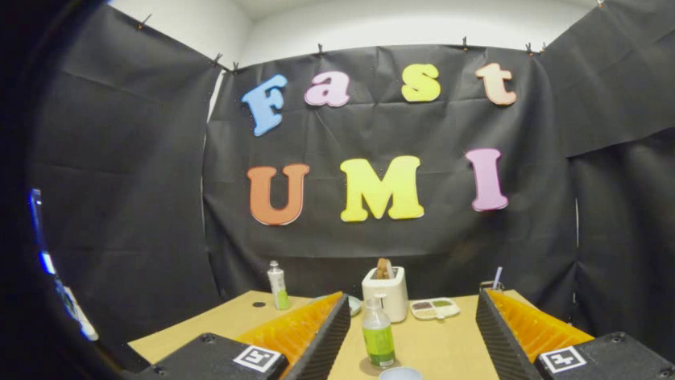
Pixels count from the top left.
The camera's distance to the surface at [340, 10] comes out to 1395 mm.
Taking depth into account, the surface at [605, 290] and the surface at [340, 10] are 2361 mm apart.
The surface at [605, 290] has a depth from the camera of 512 mm.
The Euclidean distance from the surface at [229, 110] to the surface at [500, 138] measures 1418 mm.
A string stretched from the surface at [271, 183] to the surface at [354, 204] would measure 423 mm.
